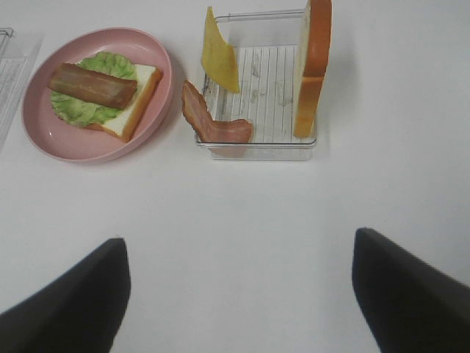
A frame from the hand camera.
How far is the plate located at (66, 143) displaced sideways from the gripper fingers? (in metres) Left: 0.210 metres.
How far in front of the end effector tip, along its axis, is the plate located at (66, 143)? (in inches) 14.1 inches.
